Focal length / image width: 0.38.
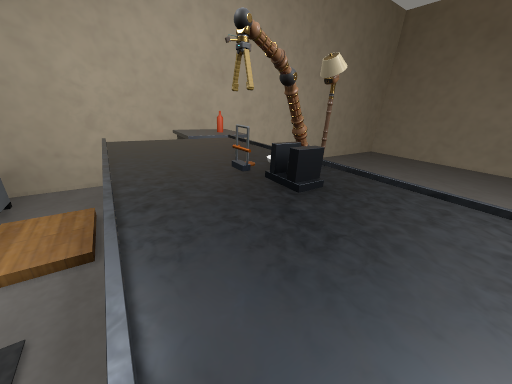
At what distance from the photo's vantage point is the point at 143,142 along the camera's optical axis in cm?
205.0

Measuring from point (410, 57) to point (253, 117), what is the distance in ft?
18.497

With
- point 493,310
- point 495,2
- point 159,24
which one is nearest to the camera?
point 493,310

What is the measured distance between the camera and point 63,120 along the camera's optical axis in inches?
113.04

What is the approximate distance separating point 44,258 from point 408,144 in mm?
8602

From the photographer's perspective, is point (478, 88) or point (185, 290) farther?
point (478, 88)

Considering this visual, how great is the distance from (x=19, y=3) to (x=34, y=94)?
37.26 inches

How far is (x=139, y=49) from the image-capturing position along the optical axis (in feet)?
10.084

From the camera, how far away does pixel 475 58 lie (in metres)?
5.262

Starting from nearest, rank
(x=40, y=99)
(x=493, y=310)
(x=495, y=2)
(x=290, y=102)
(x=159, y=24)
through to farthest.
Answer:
1. (x=493, y=310)
2. (x=290, y=102)
3. (x=40, y=99)
4. (x=159, y=24)
5. (x=495, y=2)

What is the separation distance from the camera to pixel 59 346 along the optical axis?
3.824 feet

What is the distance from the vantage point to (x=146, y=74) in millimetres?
3219

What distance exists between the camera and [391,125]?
278.30 inches

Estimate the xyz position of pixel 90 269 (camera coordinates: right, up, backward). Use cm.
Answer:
(-135.0, -63.2, -170.5)

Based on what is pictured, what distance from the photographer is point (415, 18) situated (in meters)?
6.081

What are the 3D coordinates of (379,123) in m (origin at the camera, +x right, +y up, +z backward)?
(4.354, 2.415, -7.368)

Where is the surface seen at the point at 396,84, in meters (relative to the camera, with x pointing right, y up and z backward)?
(4.537, 3.471, -6.748)

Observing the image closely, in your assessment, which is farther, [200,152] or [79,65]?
[79,65]

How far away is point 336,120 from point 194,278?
6554mm

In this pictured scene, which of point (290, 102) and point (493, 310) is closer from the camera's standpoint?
point (493, 310)

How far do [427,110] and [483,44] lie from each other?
1.685m

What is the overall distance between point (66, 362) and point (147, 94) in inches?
132.83

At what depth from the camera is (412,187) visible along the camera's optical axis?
3.579ft
